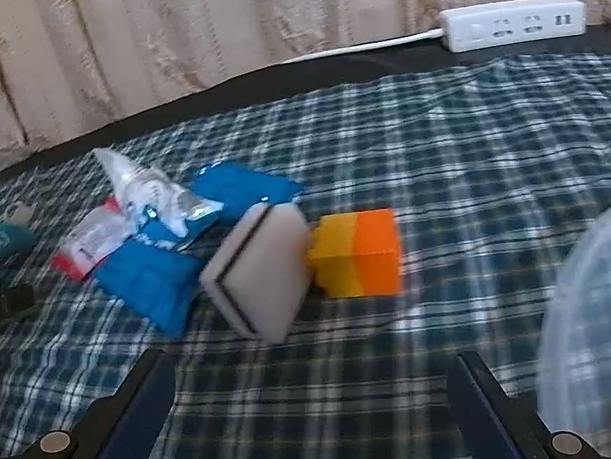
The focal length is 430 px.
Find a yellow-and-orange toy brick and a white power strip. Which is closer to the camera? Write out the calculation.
Yellow-and-orange toy brick: pixel (356, 249), depth ≈ 20.2 cm
White power strip: pixel (557, 15), depth ≈ 38.7 cm
Comparison: 20.2 < 38.7
Closer: yellow-and-orange toy brick
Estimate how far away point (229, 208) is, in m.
0.277
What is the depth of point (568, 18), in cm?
38.7
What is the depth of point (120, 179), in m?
0.297
